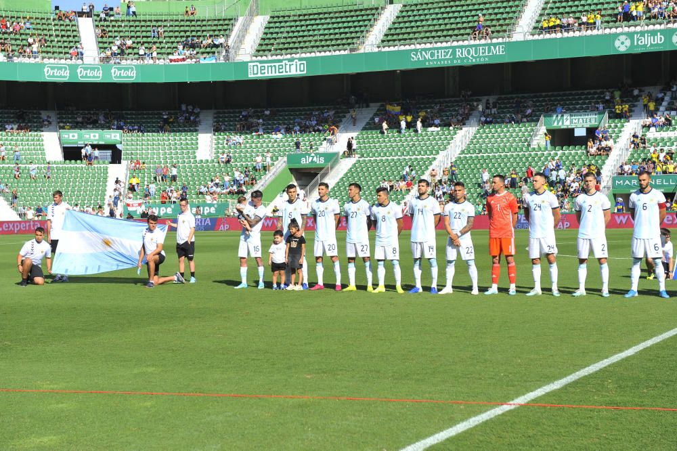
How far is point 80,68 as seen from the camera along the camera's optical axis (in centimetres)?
5406

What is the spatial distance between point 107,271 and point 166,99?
44147mm

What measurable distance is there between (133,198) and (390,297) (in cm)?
3698

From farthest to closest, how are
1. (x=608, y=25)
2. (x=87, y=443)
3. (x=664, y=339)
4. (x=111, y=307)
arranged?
(x=608, y=25) > (x=111, y=307) > (x=664, y=339) > (x=87, y=443)

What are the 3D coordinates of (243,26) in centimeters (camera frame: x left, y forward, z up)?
(669, 5988, 1398)

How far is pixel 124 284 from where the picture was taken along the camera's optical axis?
17906 millimetres

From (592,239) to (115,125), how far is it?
47219 mm

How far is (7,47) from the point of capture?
54.4 meters

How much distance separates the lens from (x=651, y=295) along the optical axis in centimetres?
1466

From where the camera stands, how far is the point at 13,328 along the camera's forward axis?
38.8ft

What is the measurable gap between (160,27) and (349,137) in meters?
16.9

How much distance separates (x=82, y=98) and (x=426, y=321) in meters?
52.1

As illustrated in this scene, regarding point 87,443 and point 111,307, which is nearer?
point 87,443

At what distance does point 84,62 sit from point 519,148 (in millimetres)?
28044

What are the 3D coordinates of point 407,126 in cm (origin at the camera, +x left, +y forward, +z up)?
(-431, 5341, 623)

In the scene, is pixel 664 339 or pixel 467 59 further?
pixel 467 59

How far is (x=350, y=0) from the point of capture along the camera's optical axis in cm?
5972

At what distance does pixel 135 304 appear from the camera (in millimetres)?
14523

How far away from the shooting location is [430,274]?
19.8 m

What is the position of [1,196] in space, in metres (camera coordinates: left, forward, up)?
(19.10, 48.25, 1.63)

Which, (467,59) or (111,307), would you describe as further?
(467,59)

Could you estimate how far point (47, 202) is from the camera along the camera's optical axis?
158 feet

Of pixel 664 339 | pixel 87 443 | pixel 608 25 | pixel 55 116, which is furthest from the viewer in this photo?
pixel 55 116
